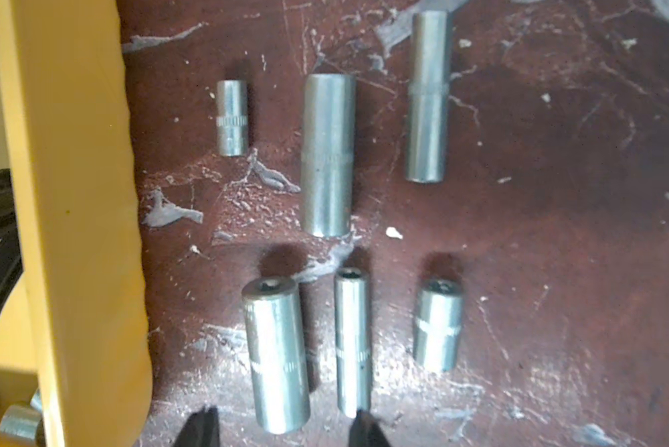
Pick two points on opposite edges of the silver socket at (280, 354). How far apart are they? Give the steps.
True span ~ 1.9 cm
Edge pixels: (249, 358), (304, 352)
Apparent span = sqrt((304 - 249)**2 + (358 - 352)**2) = 55 px
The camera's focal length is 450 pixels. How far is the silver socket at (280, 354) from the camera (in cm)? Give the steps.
Depth = focal length * true span / apparent span = 450 * 1.9 / 55 = 15.5 cm
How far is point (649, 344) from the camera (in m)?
0.138
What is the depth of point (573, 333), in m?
0.144
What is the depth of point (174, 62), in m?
0.168
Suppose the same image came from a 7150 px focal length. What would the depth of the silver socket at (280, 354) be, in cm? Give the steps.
Depth = focal length * true span / apparent span = 7150 * 1.9 / 55 = 247.0 cm
